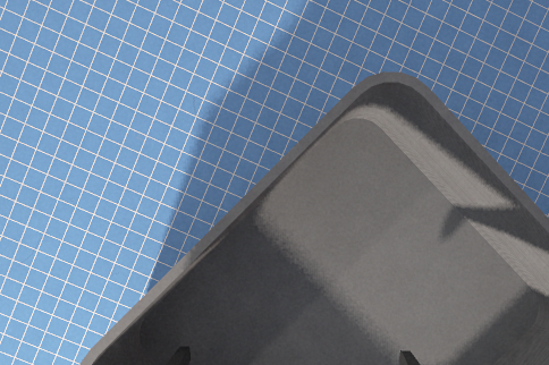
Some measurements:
How far ahead, along the approach direction, is pixel <44, 6> from the gripper fingers?
Answer: 0.064 metres
How far is the bin located at <346, 307> from the end effector fingertips?
Answer: 0.038 metres
what sideways move puts the gripper in line with pixel <456, 332>?
Answer: right 0.077 metres
